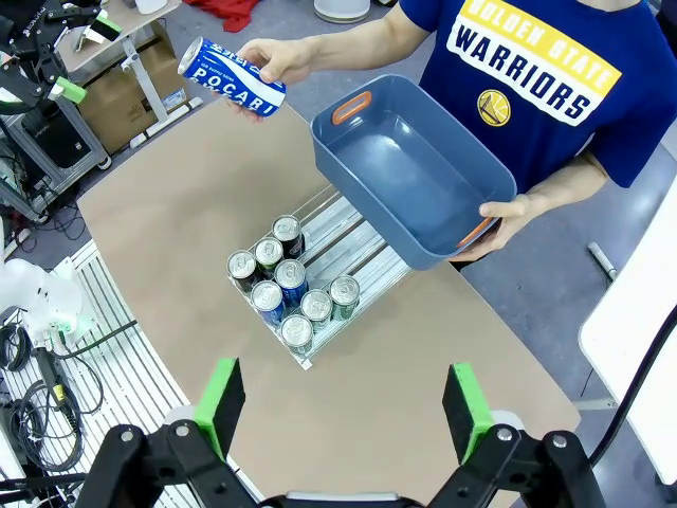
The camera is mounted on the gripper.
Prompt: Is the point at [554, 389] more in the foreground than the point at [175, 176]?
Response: Yes.

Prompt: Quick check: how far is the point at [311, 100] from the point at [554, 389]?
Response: 1900 millimetres.

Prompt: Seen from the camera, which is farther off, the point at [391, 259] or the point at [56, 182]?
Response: The point at [56, 182].

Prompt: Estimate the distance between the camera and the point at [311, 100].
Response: 2028 millimetres.

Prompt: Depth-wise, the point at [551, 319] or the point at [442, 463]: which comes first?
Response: The point at [442, 463].

